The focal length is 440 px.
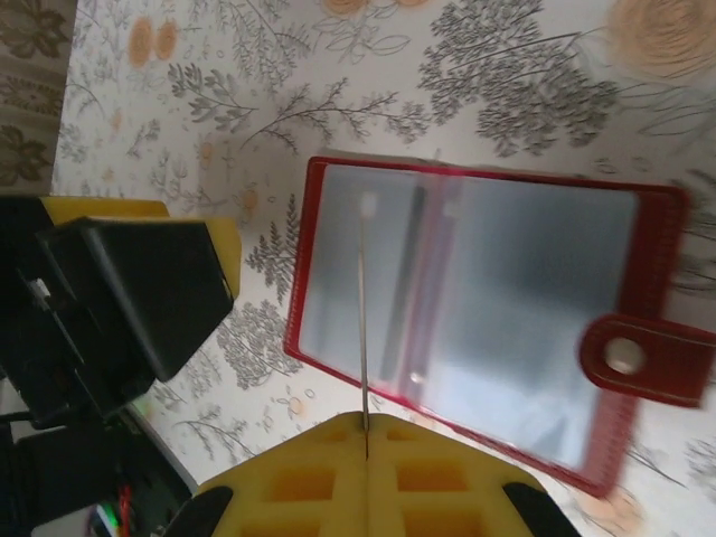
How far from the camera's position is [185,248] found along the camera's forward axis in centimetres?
15.2

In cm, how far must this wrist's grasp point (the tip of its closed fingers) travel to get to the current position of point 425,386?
10.0

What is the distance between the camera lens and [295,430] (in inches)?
9.33

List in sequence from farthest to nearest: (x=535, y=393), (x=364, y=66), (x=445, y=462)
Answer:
(x=364, y=66), (x=535, y=393), (x=445, y=462)

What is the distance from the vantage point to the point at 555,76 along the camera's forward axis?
157mm

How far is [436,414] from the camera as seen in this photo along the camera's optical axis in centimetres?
18.5

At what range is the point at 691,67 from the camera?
0.436ft

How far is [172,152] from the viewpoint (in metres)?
0.31

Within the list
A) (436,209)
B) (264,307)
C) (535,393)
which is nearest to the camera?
(535,393)

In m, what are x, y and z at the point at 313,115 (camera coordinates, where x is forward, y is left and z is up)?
(0.229, 0.025, 0.080)

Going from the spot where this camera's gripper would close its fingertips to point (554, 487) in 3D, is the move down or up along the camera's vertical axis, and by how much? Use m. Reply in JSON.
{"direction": "down", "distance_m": 0.044}

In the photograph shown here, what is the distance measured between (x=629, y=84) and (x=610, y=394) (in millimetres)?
103

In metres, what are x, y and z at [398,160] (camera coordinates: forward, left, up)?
(0.197, -0.017, 0.049)

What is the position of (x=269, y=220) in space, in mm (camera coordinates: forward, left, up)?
(250, 53, 27)

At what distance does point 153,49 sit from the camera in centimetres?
33.0

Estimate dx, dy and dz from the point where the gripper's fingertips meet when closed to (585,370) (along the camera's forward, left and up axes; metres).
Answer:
(0.031, -0.063, 0.006)

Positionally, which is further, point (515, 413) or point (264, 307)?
point (264, 307)

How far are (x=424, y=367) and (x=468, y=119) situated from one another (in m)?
0.10

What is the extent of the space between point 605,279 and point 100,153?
1.351ft

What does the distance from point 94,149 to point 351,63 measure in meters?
0.30

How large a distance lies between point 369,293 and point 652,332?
0.381 feet

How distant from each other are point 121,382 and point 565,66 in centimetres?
19.1

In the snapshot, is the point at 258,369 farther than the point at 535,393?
Yes

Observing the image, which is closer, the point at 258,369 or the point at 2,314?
the point at 2,314

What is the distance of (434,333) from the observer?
18.5 centimetres

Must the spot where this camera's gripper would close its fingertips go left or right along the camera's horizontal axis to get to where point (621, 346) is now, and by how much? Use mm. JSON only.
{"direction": "right", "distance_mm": 72}

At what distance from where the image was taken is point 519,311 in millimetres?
164
